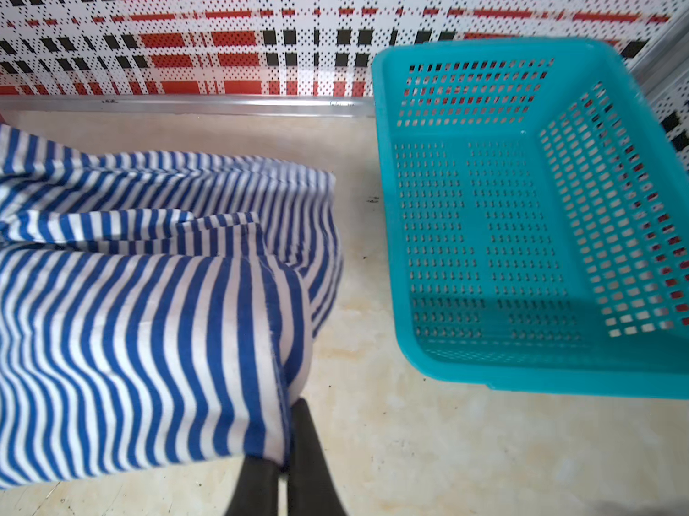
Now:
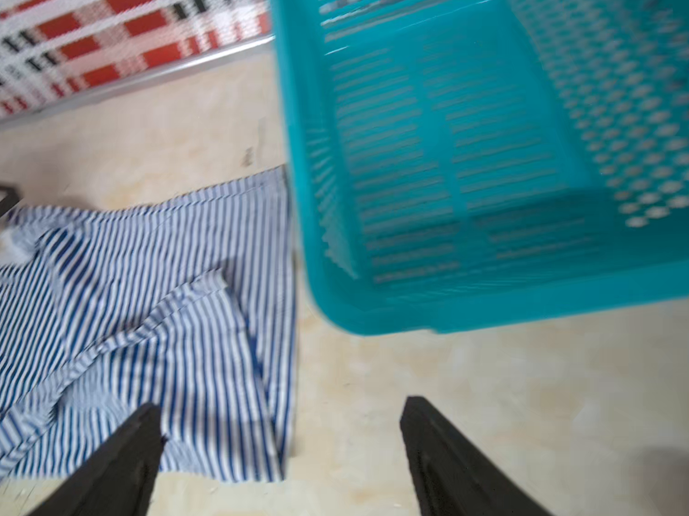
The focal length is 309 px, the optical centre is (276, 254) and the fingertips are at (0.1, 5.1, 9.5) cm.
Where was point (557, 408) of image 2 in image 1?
[543, 461]
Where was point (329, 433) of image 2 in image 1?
[365, 451]
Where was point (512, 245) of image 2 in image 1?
[524, 329]
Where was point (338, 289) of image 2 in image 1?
[415, 336]
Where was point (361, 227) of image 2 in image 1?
[411, 286]
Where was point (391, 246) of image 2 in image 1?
[432, 307]
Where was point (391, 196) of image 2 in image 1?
[435, 267]
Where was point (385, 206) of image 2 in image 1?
[430, 274]
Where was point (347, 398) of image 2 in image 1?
[382, 424]
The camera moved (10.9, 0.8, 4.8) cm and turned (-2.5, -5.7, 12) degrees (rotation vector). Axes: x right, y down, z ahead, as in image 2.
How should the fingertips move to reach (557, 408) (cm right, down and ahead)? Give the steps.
In image 1: (543, 461)
Lens distortion: small
Corrected for the turn = (543, 461) rotated by (2.5, 5.7, -12) degrees = (634, 395)
Shift in x = 634 - 557 = 77 px
Pixels from centre = 634 - 276 = 358 px
Depth = (focal length · move right - pixels from centre · move ahead) / shift = (309 · 10.9 - 358 · 4.8) / 77 = (3368.1 - 1718.4) / 77 = 1649.7 / 77 = 21.4 cm
Right of the camera ≈ 19.5 cm
Down from the camera ≈ 10.0 cm
From the fingertips = (right, down, depth) - fingertips = (19.5, 10.0, 21.4) - (0.1, 5.1, 9.5) = (19.4, 4.9, 11.9) cm
Between the fingers? no
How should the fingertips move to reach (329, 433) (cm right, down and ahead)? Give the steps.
In image 1: (365, 451)
Lens distortion: small
Corrected for the turn = (365, 451) rotated by (2.5, 5.7, -12) degrees = (435, 414)
Shift in x = 435 - 329 = 106 px
Pixels from centre = 435 - 276 = 159 px
Depth = (focal length · move right - pixels from centre · move ahead) / shift = (309 · 10.9 - 159 · 4.8) / 106 = (3368.1 - 763.2) / 106 = 2604.9 / 106 = 24.6 cm
Right of the camera ≈ 4.2 cm
Down from the camera ≈ 13.4 cm
From the fingertips = (right, down, depth) - fingertips = (4.2, 13.4, 24.6) - (0.1, 5.1, 9.5) = (4.1, 8.3, 15.1) cm
Between the fingers? no
